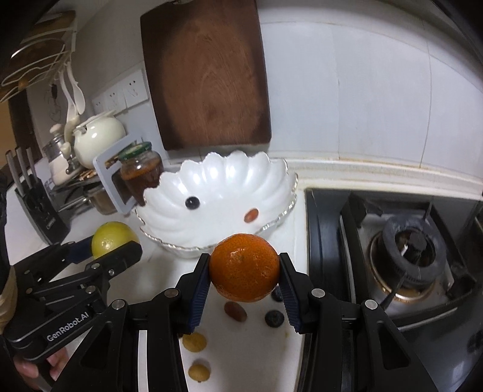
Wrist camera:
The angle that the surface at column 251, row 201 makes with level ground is 2°.
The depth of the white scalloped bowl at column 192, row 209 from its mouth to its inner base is 6.0 cm.
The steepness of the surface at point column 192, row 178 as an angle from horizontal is 50°.
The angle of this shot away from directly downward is 56°.
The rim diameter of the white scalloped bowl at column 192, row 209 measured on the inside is 26.6 cm.
